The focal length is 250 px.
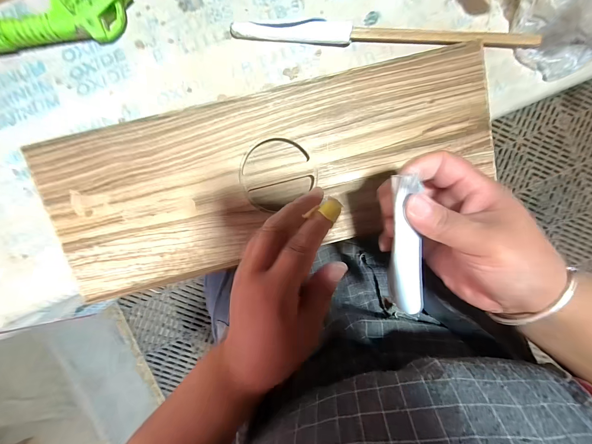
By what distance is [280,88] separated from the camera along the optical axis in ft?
0.756

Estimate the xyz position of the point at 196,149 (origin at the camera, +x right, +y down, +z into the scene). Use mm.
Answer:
(-93, -68, 233)

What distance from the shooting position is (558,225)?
1.194 meters

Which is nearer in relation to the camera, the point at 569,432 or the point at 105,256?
the point at 569,432

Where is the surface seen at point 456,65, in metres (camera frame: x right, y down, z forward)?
(0.152, -0.149, 0.236)

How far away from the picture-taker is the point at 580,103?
1147mm

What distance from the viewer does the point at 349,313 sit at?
262mm

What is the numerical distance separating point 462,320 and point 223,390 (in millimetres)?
243

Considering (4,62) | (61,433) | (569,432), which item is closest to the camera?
(569,432)

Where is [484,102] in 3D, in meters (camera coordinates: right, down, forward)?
(0.185, -0.118, 0.245)

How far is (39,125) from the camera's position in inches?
9.74

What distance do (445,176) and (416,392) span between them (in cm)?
14.5

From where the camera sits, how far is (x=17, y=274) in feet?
0.853

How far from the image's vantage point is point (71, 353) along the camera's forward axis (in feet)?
3.594

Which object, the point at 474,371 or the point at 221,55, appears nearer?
the point at 474,371

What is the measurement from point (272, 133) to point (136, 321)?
1.187 metres

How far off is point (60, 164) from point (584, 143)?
1925 millimetres

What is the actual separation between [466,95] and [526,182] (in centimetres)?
129.1

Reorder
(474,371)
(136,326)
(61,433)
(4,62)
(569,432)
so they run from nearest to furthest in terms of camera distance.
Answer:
(569,432), (474,371), (4,62), (136,326), (61,433)

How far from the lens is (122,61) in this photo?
244 mm

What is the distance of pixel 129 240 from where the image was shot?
0.796 feet

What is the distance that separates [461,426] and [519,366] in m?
0.071

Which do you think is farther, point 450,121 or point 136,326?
point 136,326
